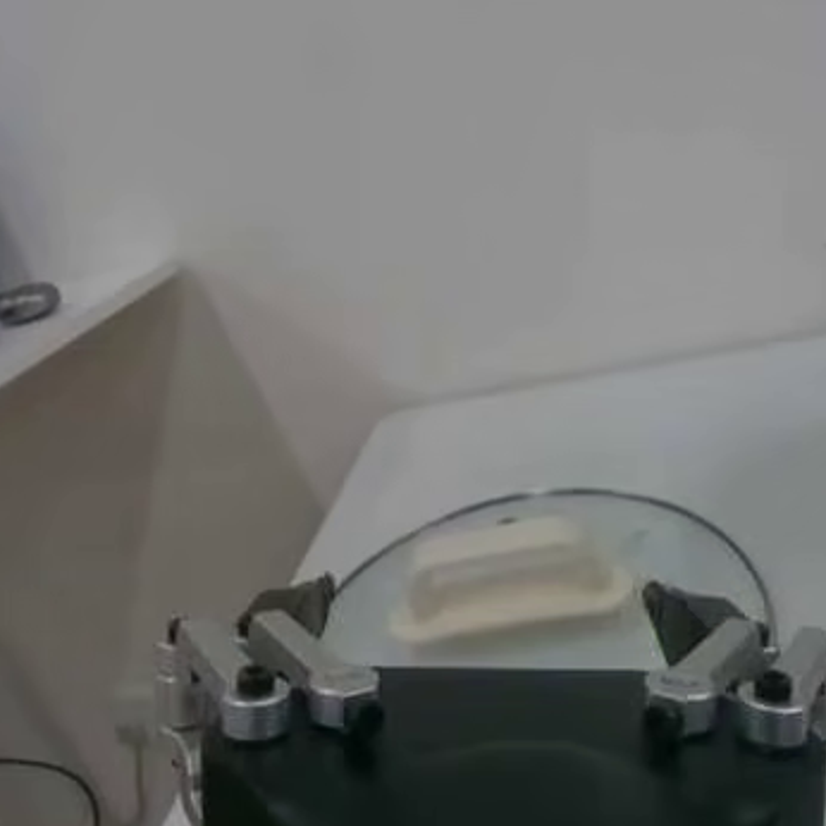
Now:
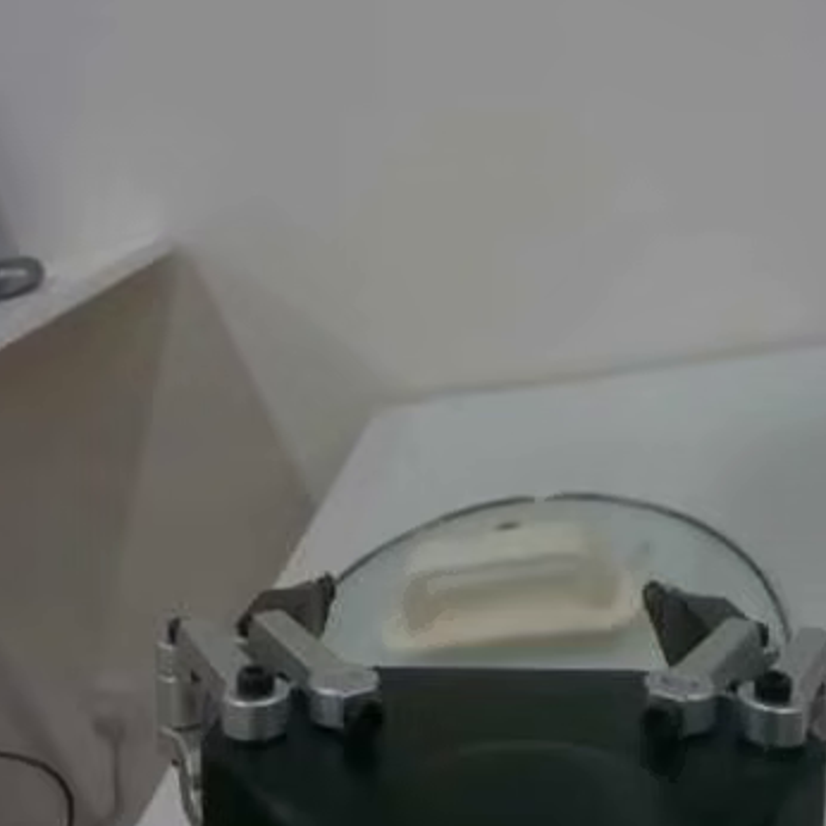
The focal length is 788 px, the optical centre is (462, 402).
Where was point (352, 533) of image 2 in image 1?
[360, 535]
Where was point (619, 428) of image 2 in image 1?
[613, 427]
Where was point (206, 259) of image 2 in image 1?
[212, 277]
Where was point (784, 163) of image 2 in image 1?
[762, 168]
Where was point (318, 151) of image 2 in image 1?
[317, 171]
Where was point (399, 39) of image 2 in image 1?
[391, 62]
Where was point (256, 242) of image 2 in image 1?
[260, 260]
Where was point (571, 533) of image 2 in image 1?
[564, 526]
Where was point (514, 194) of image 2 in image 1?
[505, 206]
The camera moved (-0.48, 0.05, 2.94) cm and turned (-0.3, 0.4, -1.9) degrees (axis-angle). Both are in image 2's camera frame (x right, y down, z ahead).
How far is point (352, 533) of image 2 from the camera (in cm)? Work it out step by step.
In image 1: (360, 535)
Lens distortion: small
Without the rotation = (360, 535) rotated by (0.3, -0.4, 1.9) degrees = (350, 527)
Parallax in y = 527 - 533 = -6 px, too small to triangulate
Depth by eye ≈ 57.1 cm
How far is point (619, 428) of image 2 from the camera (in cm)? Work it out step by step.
In image 1: (613, 427)
Lens distortion: small
Without the rotation = (613, 427) rotated by (0.3, -0.4, 1.9) degrees = (606, 428)
Parallax in x = 606 - 619 = -13 px
Pixels from centre = 606 - 462 = 144 px
Depth = (focal length * move right - pixels from centre * move ahead) / parallax = (788 * (-0.48) - 144 * 2.94) / (-13) = (-378.24 - 423.36) / (-13) = -801.6 / (-13) = 61.7 cm
